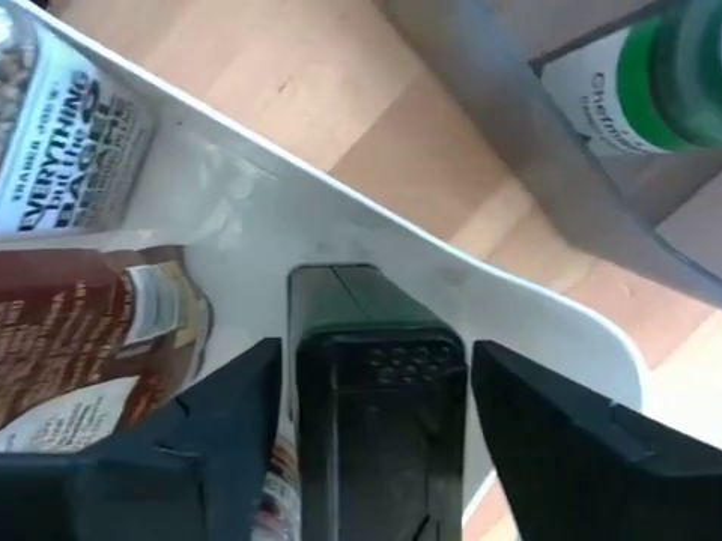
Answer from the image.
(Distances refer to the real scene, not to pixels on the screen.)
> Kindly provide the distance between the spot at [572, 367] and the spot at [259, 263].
99 mm
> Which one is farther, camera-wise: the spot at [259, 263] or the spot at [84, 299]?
the spot at [259, 263]
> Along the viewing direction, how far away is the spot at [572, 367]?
113 mm
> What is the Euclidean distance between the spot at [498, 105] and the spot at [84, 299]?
119 mm
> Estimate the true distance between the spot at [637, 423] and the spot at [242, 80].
142 mm
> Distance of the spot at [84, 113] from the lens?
96 mm
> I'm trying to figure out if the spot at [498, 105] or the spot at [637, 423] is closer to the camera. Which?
the spot at [637, 423]
